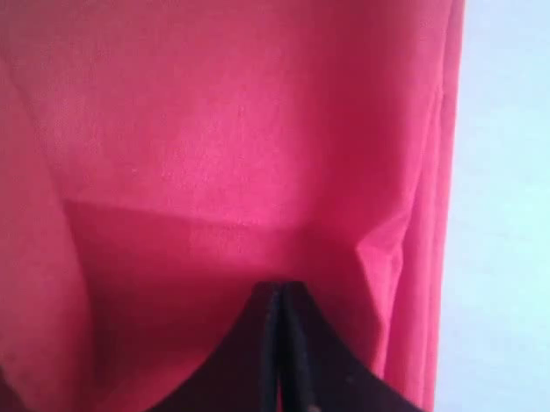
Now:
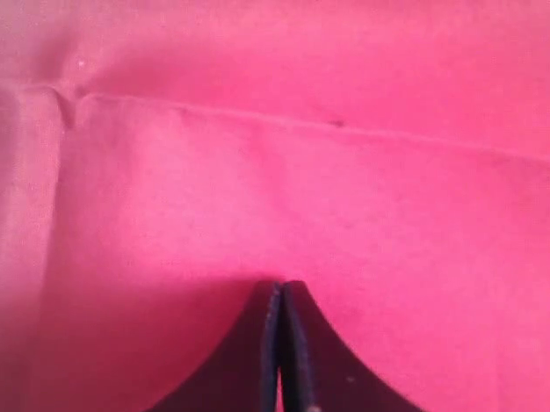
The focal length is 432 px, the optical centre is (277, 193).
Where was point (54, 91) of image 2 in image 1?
out of view
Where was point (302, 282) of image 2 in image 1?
moved
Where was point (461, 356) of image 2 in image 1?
out of view
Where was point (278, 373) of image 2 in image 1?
on the gripper
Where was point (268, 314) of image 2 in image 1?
on the gripper
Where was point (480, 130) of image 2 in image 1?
out of view
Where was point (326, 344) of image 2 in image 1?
on the gripper
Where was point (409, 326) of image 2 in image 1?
out of view
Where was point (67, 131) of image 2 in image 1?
out of view
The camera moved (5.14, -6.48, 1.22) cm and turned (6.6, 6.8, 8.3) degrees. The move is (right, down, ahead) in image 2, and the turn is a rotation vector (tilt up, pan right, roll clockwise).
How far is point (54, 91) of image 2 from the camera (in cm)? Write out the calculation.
In image 1: out of view, so can't triangulate
Depth ≈ 11.9 cm
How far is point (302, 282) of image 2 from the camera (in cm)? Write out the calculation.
In image 1: it moved, so can't triangulate
Depth ≈ 11.6 cm
